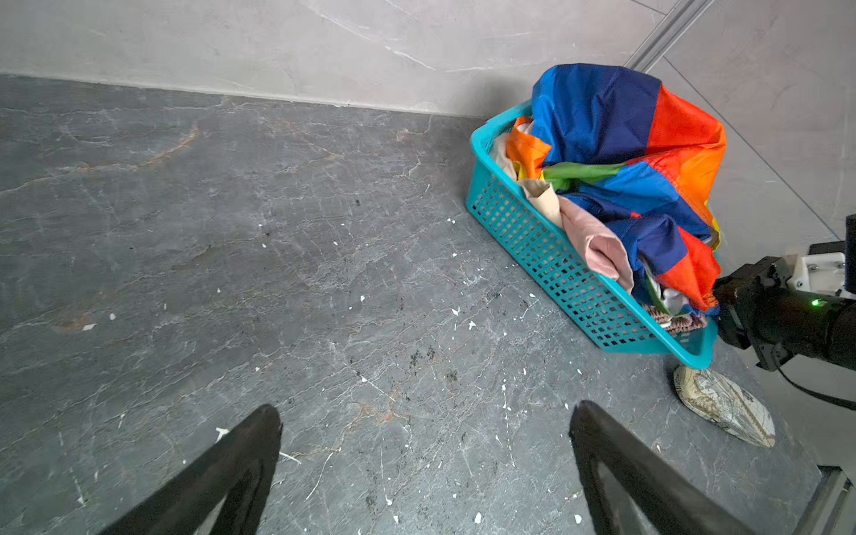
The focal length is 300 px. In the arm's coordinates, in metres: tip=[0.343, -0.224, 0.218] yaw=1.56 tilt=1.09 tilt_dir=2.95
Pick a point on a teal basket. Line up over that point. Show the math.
Teal basket: pixel (595, 302)
Spot straight below the gripper: (345, 458)
Offset right in the picture ≈ 0.273 m
Offset up in the picture ≈ 0.151 m
Picture right, in the arm's axes = (cos(yaw), sin(yaw)) = (cos(1.56), sin(1.56)) = (0.011, 1.000)
Picture up, in the arm's axes = (-sin(yaw), cos(yaw)) = (-1.000, 0.011)
Move = offset right × picture right + offset up × picture up = 0.273 × (0.011, 1.000) + 0.151 × (-1.000, 0.011) = (-0.148, 0.275) m
Goal = tip + move = (0.343, -0.224) + (-0.148, 0.275) = (0.195, 0.051) m
Length of the move = √((-0.148)² + 0.275²) = 0.312 m
Lined up before moving (within 0.02 m)? 0.312 ≥ 0.02, so no
